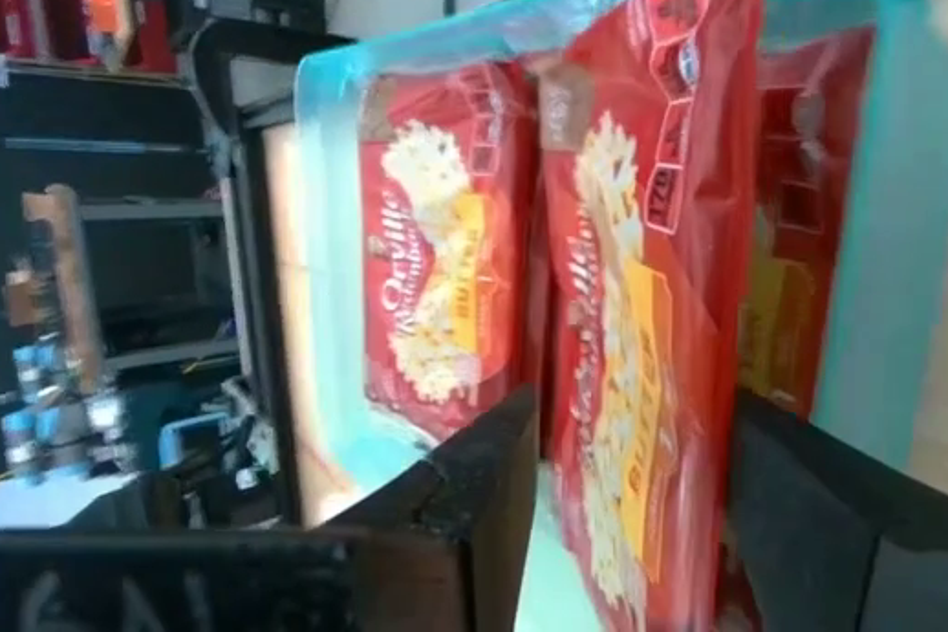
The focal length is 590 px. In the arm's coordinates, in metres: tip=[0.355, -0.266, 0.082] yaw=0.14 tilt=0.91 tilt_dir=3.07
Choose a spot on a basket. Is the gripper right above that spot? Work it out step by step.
Basket: at (892, 248)
Where the gripper would land: (647, 399)
Gap right in the picture ≈ 0.012 m
Gap up in the picture ≈ 0.026 m
Picture right, in the arm's axes = (cos(yaw), sin(yaw)) = (cos(0.14), sin(0.14)) = (0.990, 0.140)
Picture up, in the arm's axes = (-sin(yaw), cos(yaw)) = (-0.140, 0.990)
Move = gap right * picture right + gap up * picture up = 0.012 * (0.990, 0.140) + 0.026 * (-0.140, 0.990) = (0.008, 0.027) m
New position = tip + move = (0.355, -0.266) + (0.008, 0.027) = (0.363, -0.239) m
Distance to move = sqrt(0.008^2 + 0.027^2) = 0.028 m
Lined up (within 0.02 m)? 0.028 >= 0.02, so no
